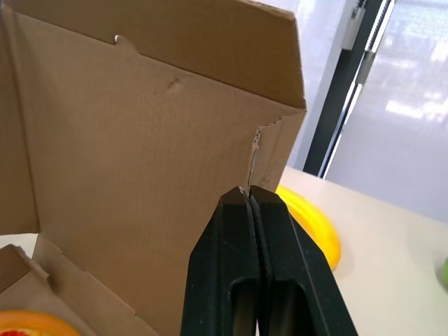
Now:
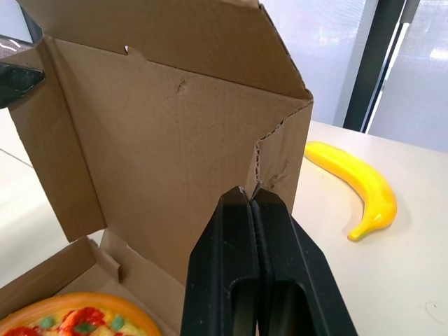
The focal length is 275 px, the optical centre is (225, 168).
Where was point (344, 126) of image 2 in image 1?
[303, 170]
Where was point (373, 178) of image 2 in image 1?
[324, 223]
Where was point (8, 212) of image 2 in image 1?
out of view
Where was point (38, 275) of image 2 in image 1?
out of view
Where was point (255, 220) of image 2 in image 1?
on the gripper
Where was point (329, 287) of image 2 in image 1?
on the gripper
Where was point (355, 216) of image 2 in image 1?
hidden
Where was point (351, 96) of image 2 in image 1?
[311, 142]
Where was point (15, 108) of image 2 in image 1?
out of view
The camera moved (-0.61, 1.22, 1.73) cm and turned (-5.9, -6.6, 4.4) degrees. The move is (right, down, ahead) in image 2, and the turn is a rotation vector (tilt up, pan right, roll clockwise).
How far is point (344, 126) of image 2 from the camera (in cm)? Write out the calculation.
Match in image 1: (303, 170)
Lens distortion: small
Corrected for the turn = (303, 170) rotated by (5.9, 6.6, -4.4) degrees = (338, 134)
Shift in y = 134 - 126 = 8 px, too small to triangulate
Estimated depth: about 71.9 cm
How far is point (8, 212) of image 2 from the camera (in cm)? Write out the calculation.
Match in image 1: out of view, so can't triangulate
Estimated depth: about 33.5 cm
